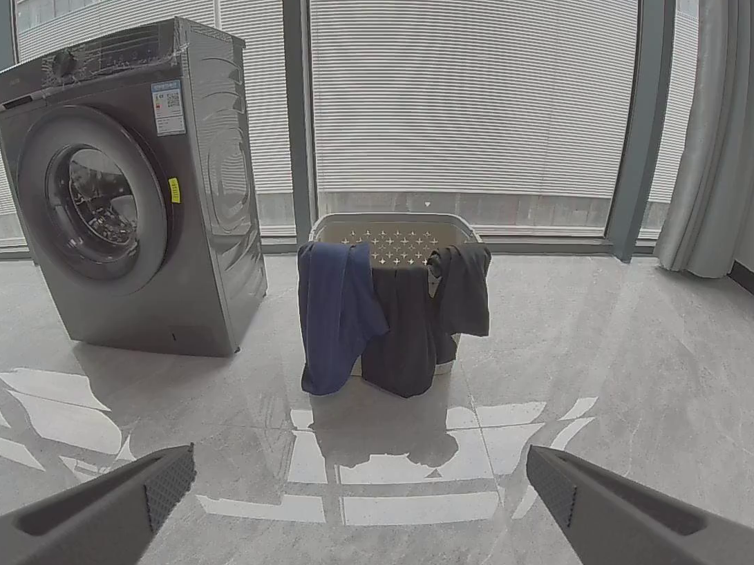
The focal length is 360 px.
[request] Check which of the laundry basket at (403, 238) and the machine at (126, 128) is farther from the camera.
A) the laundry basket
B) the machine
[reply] A
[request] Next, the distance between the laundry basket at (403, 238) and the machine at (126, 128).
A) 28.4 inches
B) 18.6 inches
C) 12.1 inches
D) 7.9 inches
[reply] A
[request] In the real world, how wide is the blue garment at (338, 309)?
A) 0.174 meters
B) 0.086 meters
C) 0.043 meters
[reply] A
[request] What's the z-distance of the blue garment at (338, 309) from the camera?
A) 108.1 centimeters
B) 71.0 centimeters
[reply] B
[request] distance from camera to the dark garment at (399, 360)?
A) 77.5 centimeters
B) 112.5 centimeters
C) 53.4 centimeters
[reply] A
